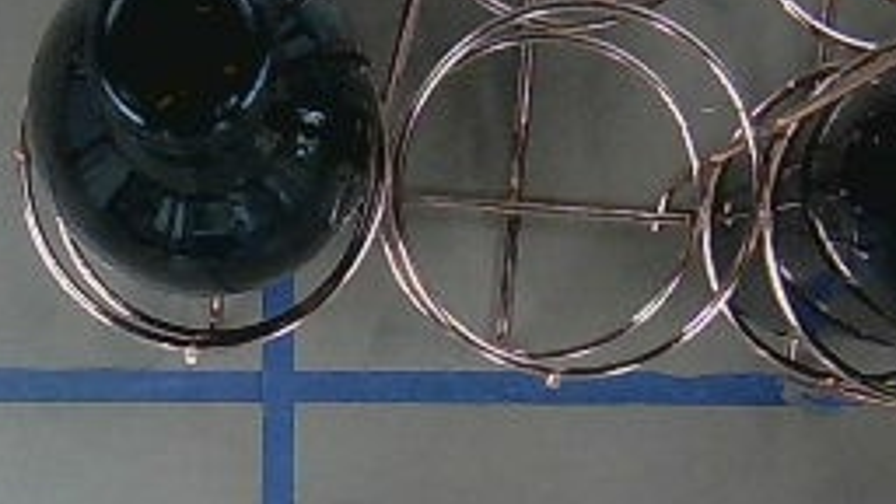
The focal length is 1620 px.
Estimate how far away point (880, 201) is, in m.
0.33
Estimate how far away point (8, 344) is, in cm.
49.2
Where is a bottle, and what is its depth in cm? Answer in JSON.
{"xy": [204, 106], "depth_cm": 23.4}
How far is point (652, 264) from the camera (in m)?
0.49
